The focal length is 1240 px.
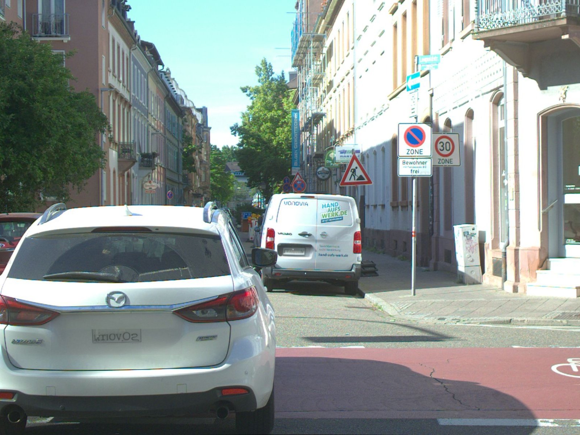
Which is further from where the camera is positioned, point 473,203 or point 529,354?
point 473,203

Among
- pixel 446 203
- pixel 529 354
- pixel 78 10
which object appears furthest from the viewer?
pixel 78 10

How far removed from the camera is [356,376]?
1069cm

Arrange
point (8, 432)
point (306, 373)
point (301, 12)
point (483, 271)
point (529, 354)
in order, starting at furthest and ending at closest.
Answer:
point (301, 12)
point (483, 271)
point (529, 354)
point (306, 373)
point (8, 432)

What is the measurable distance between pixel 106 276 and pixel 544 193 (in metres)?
14.3

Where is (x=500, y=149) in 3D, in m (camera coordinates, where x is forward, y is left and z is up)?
(23.32, -3.95, 1.26)

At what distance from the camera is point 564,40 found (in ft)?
65.5

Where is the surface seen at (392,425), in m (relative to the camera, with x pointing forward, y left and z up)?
(8.37, -0.69, -1.39)

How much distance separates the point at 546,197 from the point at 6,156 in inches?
656

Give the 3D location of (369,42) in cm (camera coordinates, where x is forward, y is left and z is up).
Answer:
(4943, -318, 694)

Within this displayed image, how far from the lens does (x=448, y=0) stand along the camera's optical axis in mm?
29287

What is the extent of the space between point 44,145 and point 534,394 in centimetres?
2505

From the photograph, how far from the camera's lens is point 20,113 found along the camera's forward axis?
1344 inches

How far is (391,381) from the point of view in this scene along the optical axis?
1033 cm

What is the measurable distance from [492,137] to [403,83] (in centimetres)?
1514

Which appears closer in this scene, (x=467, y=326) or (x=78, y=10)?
(x=467, y=326)

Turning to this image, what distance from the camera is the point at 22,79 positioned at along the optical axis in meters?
32.9

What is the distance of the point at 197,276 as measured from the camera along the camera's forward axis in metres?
6.86

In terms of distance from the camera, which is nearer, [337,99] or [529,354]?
[529,354]

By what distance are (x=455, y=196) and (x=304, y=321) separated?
12.4 metres

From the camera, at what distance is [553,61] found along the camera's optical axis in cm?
2024

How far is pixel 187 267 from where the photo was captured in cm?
716

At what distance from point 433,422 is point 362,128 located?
142 feet
